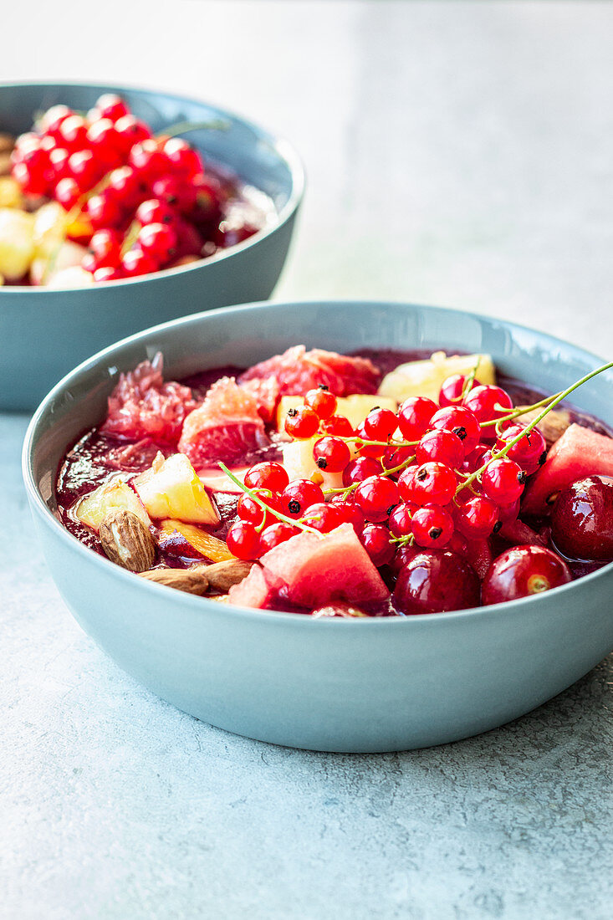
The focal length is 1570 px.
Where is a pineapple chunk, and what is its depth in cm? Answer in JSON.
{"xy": [342, 407], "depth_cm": 49.0}
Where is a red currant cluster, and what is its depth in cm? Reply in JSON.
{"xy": [399, 472], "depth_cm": 44.2}
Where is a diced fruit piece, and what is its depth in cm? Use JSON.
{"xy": [316, 373], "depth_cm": 49.8}
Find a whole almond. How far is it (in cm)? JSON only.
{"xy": [181, 579], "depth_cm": 40.8}
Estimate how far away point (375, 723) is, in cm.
39.1
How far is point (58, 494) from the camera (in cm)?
45.8
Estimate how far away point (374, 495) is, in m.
0.42
